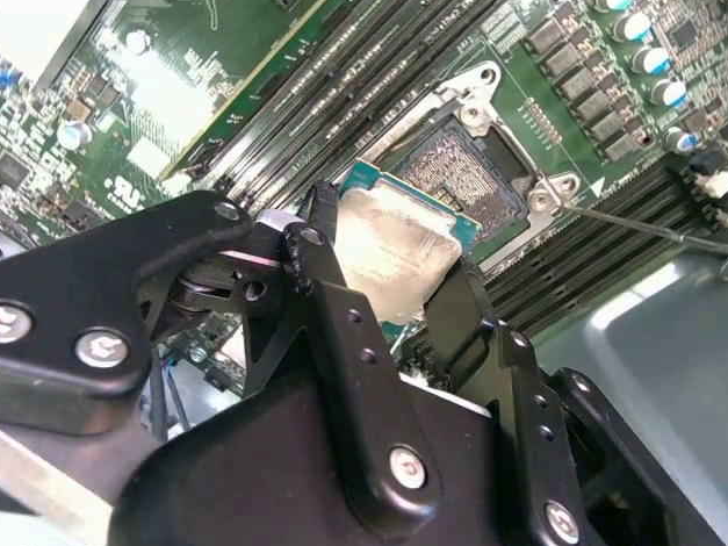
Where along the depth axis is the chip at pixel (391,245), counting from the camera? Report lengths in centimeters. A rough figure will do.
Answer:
14 centimeters from the camera.
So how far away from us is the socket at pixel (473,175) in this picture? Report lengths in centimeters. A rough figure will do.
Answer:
Estimated at 18 centimeters.
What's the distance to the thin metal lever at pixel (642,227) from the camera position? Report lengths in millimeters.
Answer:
It's roughly 185 millimeters from the lens.
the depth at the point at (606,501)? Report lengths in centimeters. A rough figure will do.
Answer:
The depth is 9 centimeters.
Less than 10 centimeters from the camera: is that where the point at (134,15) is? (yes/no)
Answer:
No
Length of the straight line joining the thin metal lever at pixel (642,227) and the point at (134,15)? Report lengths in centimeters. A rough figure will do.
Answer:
roughly 21 centimeters
